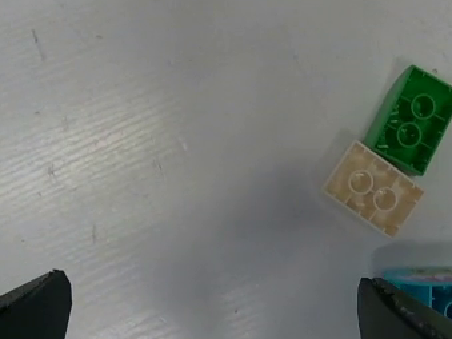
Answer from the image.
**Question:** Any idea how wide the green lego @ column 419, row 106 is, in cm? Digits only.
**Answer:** 3.4

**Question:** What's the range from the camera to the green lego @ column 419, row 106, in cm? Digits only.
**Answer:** 27.0

